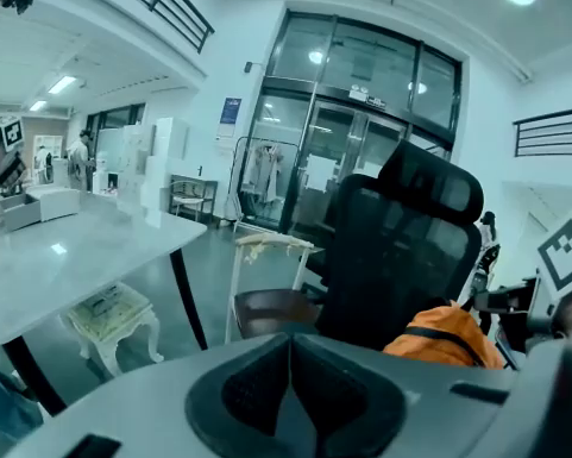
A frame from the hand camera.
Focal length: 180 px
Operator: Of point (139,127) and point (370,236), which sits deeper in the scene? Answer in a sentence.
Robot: My answer is point (139,127).
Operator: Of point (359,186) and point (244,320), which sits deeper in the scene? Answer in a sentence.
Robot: My answer is point (244,320).
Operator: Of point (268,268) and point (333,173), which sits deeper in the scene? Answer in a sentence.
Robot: My answer is point (333,173).
